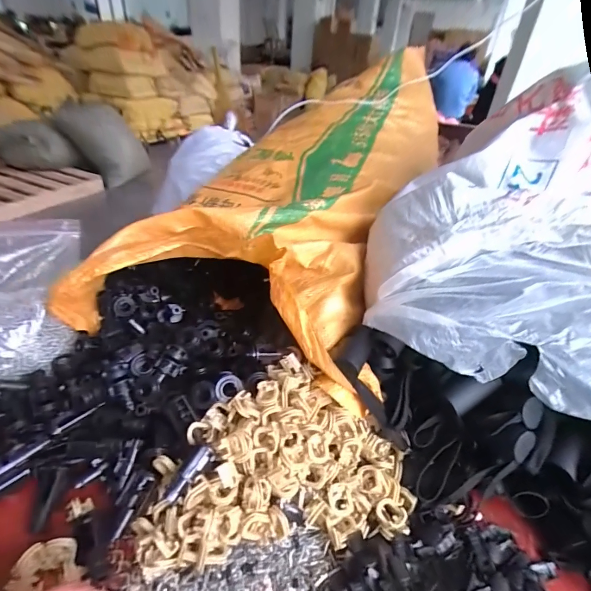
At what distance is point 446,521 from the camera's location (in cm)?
33.4

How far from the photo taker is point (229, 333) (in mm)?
478

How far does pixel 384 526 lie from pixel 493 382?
0.562 feet

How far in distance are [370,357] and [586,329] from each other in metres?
0.196

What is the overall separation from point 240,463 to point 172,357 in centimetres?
13.5

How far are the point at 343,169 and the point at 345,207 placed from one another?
0.428ft

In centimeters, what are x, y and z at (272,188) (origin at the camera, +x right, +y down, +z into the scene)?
(-4.2, -19.8, 66.4)

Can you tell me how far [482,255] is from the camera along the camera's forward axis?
14.63 inches

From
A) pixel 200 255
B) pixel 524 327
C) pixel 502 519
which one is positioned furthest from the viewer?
pixel 200 255

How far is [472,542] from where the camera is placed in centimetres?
33.3

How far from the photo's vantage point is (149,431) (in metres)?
0.366

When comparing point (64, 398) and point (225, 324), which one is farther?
point (225, 324)

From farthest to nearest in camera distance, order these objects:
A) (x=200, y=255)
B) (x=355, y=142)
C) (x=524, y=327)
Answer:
(x=355, y=142)
(x=200, y=255)
(x=524, y=327)

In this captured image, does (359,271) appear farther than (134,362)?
Yes

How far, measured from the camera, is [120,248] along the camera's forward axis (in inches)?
16.40

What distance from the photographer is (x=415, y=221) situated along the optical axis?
0.420m

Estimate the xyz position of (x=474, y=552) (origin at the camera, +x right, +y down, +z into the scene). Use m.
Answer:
(0.162, 0.232, 0.326)

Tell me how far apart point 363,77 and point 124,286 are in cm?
67.2

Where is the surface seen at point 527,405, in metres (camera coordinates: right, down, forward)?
(0.217, 0.103, 0.337)

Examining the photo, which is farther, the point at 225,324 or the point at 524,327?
the point at 225,324

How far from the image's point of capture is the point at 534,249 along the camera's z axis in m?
0.361

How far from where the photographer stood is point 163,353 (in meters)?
0.400

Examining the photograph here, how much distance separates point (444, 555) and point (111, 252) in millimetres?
453
